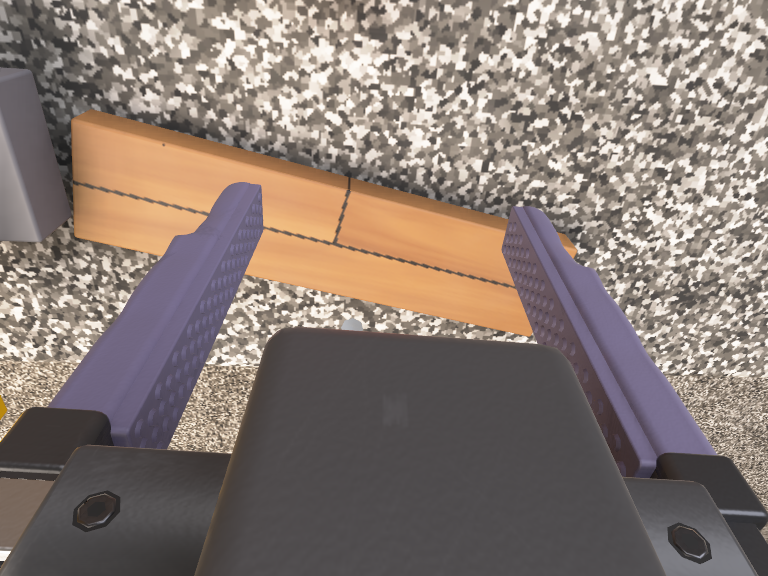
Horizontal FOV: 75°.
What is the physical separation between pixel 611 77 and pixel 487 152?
0.079 m

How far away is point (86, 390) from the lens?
8.2 cm

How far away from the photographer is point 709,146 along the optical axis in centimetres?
31.1

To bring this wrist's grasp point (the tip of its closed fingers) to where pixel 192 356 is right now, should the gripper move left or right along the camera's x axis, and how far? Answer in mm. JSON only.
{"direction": "left", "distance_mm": 41}

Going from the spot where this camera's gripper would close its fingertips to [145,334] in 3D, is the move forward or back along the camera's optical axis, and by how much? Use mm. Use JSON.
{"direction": "back", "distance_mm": 72}

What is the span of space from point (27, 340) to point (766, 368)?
0.574 metres

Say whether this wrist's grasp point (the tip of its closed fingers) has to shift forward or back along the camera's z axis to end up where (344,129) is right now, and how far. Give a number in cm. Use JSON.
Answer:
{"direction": "forward", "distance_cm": 12.9}

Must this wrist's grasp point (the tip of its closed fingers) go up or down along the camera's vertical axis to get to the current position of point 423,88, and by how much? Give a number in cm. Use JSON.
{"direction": "up", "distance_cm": 9.0}

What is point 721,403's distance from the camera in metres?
1.551

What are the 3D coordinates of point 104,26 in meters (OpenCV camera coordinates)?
(-0.146, -0.136, 0.262)

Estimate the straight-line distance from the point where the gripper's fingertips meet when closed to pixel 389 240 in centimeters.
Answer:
14.2

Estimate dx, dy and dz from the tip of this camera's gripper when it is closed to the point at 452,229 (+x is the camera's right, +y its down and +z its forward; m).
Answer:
(0.041, -0.012, 0.140)

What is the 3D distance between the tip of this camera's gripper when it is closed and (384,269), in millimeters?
153

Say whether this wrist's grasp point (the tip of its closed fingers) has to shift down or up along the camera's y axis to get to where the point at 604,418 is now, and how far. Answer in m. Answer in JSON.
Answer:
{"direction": "down", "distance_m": 0.047}

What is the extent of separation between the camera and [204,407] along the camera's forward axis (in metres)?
1.463

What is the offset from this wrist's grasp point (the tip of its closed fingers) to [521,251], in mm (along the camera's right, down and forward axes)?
(40, 12, -19)

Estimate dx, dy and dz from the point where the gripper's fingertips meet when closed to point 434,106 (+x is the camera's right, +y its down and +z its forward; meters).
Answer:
(0.029, -0.082, 0.124)

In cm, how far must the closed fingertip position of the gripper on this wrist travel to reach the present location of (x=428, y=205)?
14.6

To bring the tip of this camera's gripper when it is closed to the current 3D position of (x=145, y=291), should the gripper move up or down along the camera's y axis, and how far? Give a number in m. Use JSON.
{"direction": "down", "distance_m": 0.024}

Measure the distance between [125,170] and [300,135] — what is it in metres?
0.099
